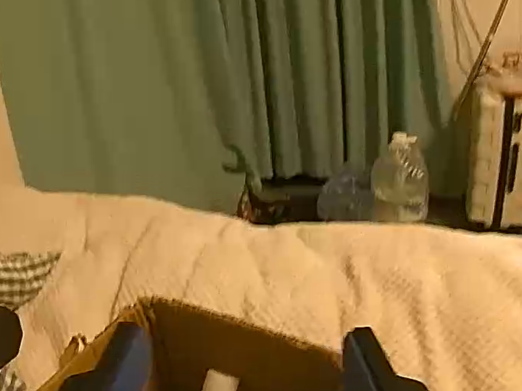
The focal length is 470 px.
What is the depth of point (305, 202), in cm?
231.7
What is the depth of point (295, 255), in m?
0.676
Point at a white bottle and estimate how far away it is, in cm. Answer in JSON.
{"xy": [397, 177], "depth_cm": 182.0}
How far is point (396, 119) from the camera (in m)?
2.236
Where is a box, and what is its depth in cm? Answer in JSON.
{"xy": [286, 377], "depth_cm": 41.3}
